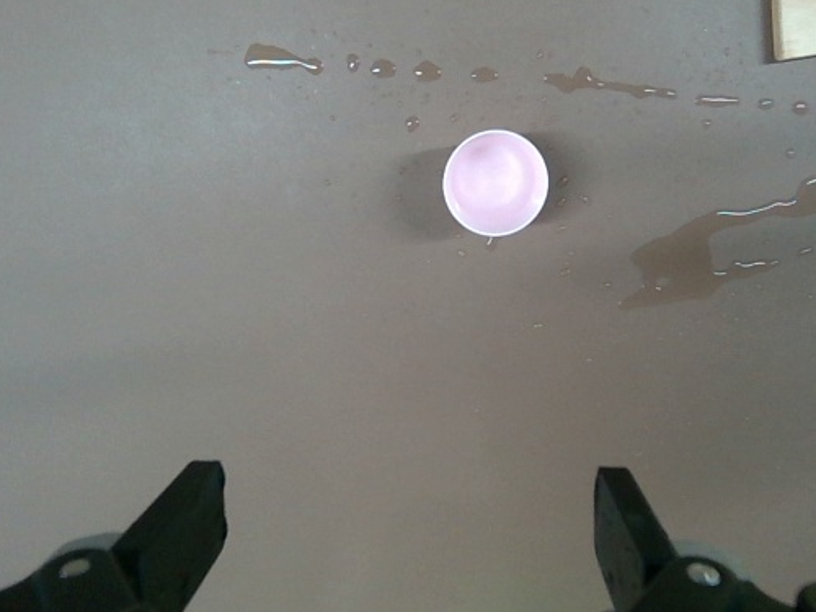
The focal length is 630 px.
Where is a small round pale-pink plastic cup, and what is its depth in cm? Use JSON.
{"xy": [495, 181], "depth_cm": 52.7}
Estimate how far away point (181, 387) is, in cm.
58.3
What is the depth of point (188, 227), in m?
0.55
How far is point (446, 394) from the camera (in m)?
0.58
